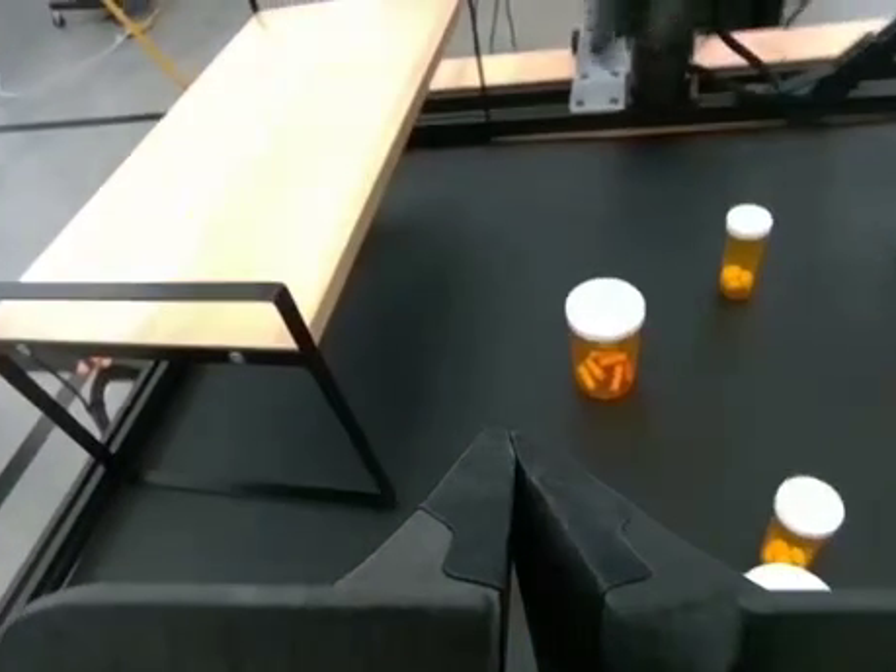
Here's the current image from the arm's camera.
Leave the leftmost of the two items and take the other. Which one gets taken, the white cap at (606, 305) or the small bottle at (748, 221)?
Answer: the small bottle
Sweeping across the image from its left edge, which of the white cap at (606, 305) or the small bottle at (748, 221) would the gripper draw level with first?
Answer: the white cap
